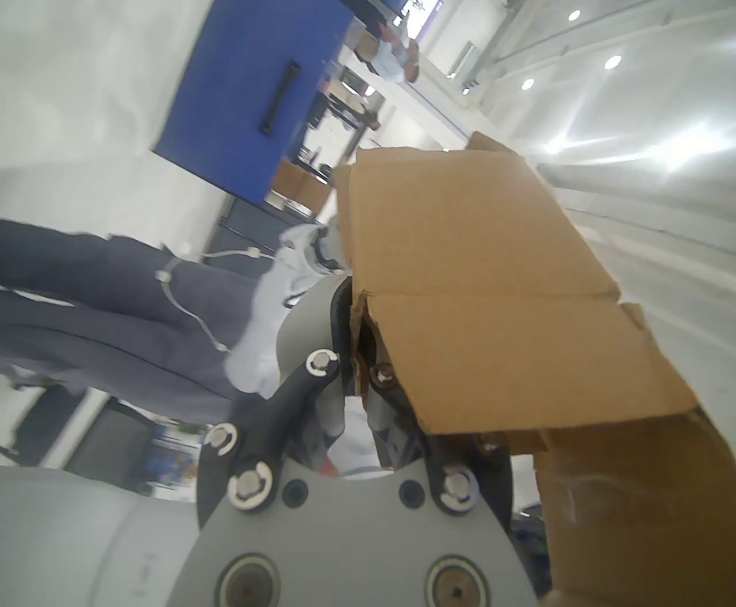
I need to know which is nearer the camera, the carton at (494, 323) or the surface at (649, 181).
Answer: That's the carton at (494, 323).
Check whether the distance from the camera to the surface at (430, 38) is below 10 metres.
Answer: Yep.
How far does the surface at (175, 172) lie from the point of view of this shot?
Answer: 2.15 metres or so.
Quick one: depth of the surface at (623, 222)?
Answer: The surface at (623, 222) sits about 3.94 metres away.
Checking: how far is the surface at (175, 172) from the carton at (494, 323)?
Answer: The distance is about 2.78 metres.
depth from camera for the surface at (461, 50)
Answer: The camera is 5.03 metres from the surface at (461, 50).
